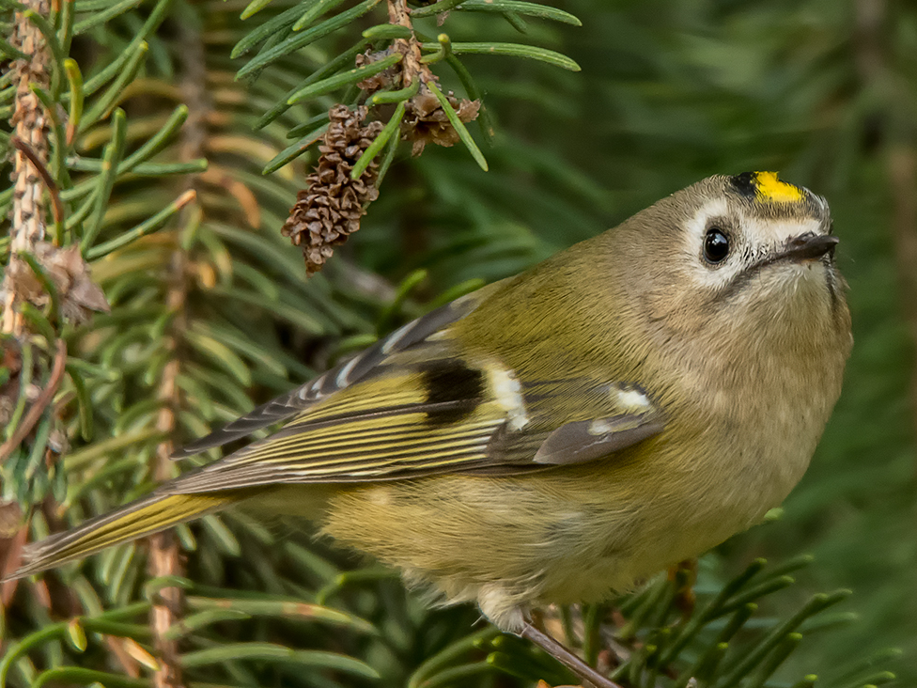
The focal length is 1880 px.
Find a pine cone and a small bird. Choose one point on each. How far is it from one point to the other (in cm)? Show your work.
Pine cone: pixel (334, 188), depth ≈ 15.7 cm
Small bird: pixel (558, 421), depth ≈ 20.5 cm
Offset in the image plane ≈ 2.5 cm
Depth offset = 20.5 - 15.7 = 4.8 cm
Distance = √(offset in the image plane² + depth offset²) = √(2.5² + 4.8²) = 5.4 cm
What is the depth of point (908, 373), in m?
0.216
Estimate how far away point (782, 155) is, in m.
0.233
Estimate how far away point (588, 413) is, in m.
0.205
